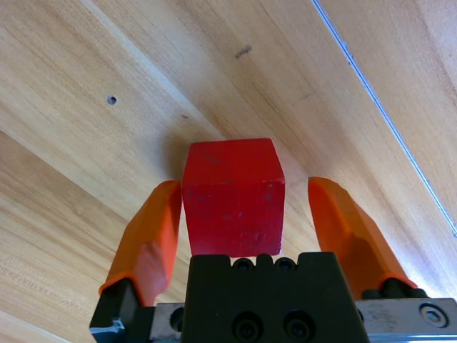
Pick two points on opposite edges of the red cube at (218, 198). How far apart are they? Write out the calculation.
Actual size ≈ 3.9 cm
Endpoints: (183, 201), (284, 195)
Apparent size = √((284 − 183)² + (201 − 195)²) = 101 px
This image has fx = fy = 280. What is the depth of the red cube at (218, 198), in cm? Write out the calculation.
Distance from the camera = focal length × actual size ÷ apparent size = 280 × 3.9 ÷ 101 = 10.8 cm
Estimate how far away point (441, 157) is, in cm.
14.8
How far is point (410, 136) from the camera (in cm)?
14.1
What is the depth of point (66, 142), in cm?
14.0
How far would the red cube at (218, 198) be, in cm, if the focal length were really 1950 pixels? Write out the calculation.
Distance from the camera = focal length × actual size ÷ apparent size = 1950 × 3.9 ÷ 101 = 75.3 cm
